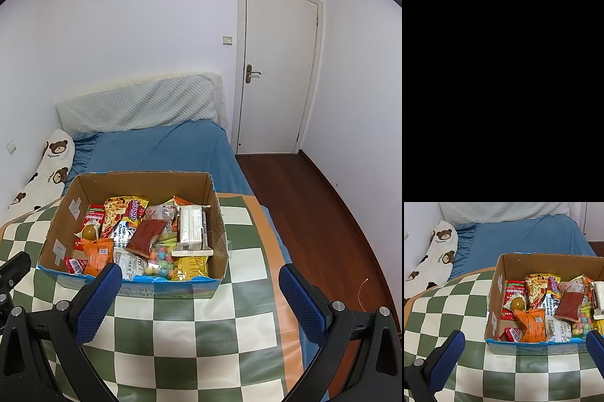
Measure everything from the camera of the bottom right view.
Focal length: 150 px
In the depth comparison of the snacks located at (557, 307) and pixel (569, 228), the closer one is the snacks located at (557, 307).
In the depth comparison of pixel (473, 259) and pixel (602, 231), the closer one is pixel (473, 259).
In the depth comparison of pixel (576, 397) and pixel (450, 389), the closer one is pixel (576, 397).
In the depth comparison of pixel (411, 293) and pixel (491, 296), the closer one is pixel (491, 296).
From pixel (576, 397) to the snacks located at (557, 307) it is 31.7 cm.
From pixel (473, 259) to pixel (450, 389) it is 132.3 cm.
